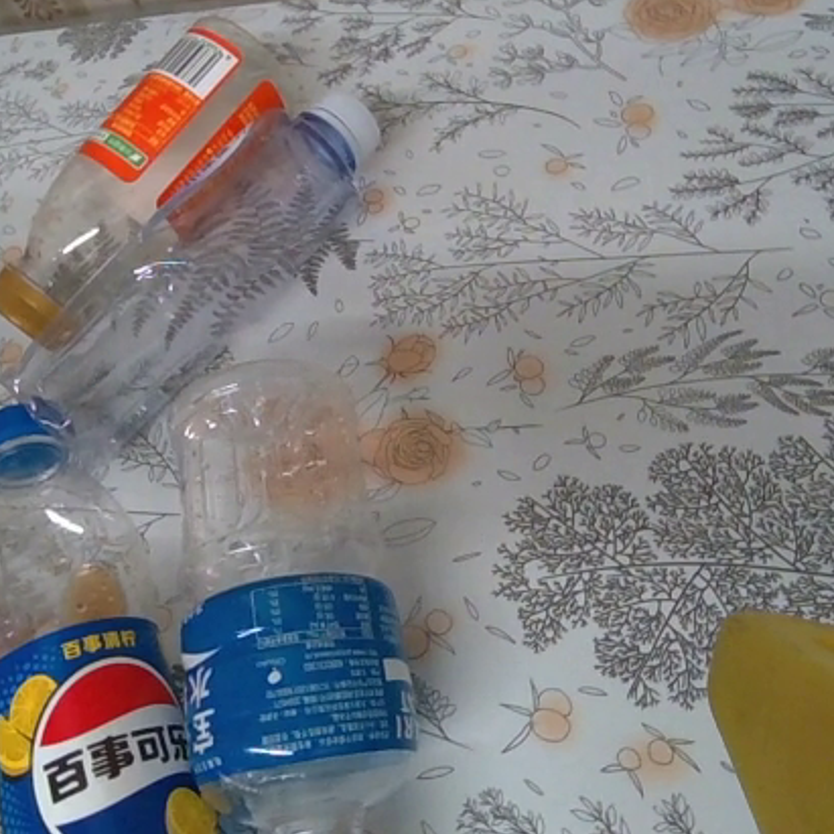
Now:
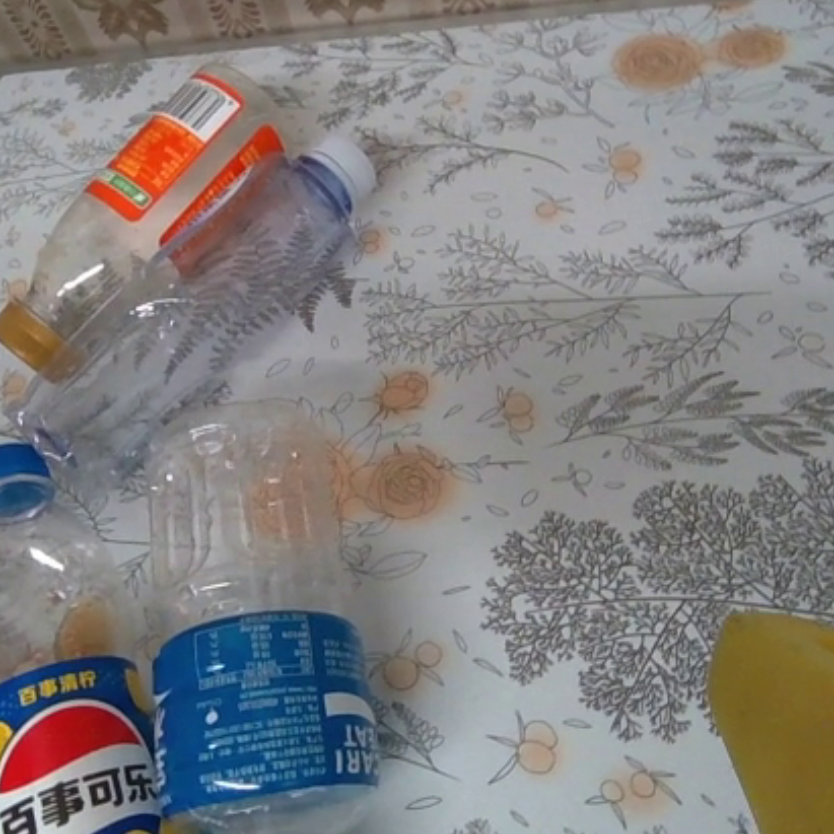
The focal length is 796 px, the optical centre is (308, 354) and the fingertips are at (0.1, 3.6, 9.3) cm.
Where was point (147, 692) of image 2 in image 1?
[174, 655]
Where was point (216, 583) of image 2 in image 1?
[238, 546]
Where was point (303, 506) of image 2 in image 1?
[336, 467]
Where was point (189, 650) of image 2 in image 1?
[243, 609]
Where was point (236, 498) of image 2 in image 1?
[266, 459]
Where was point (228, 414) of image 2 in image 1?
[252, 375]
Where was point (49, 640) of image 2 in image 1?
[72, 602]
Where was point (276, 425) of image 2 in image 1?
[305, 384]
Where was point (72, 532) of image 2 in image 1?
[88, 494]
